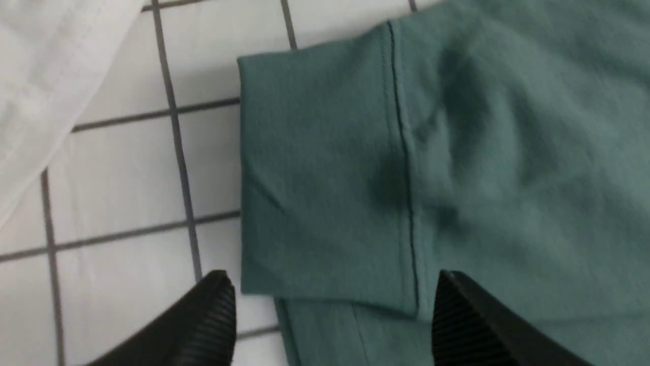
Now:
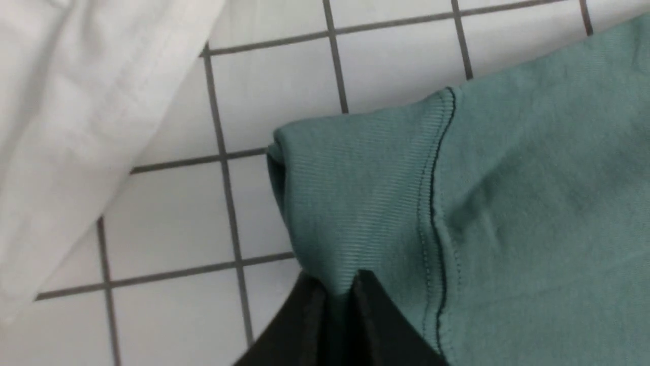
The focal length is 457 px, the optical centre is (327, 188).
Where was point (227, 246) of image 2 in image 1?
[178, 205]
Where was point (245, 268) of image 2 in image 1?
[197, 227]
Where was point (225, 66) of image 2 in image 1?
[173, 18]
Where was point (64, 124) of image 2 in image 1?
[3, 74]
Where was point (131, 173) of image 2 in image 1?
[76, 130]
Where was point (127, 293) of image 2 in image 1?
[72, 255]
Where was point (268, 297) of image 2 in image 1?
[222, 256]
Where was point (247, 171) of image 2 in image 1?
[197, 126]
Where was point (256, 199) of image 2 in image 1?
[209, 156]
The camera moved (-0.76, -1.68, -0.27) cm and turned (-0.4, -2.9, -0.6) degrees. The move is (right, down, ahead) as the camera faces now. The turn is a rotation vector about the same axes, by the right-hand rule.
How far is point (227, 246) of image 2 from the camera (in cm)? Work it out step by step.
In image 1: (178, 205)
Lens distortion: small
With the camera's turn undone = (178, 205) rotated by (0.4, 2.9, 0.6) degrees = (203, 200)
Parallax in y = 200 - 246 = -46 px
Pixels from centre = 200 - 188 = 12 px
Depth = (focal length · move down - pixels from centre · move ahead) / parallax = (457 · (-1.68) - 12 · (-0.27)) / (-46) = (-767.76 - (-3.24)) / (-46) = -764.52 / (-46) = 16.6 cm
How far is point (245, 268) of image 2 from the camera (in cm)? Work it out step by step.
In image 1: (197, 227)
Lens distortion: small
With the camera's turn undone = (197, 227) rotated by (0.4, 2.9, 0.6) degrees = (221, 222)
Parallax in y = 222 - 268 = -46 px
Pixels from centre = 222 - 188 = 34 px
Depth = (focal length · move down - pixels from centre · move ahead) / parallax = (457 · (-1.68) - 34 · (-0.27)) / (-46) = (-767.76 - (-9.18)) / (-46) = -758.58 / (-46) = 16.5 cm
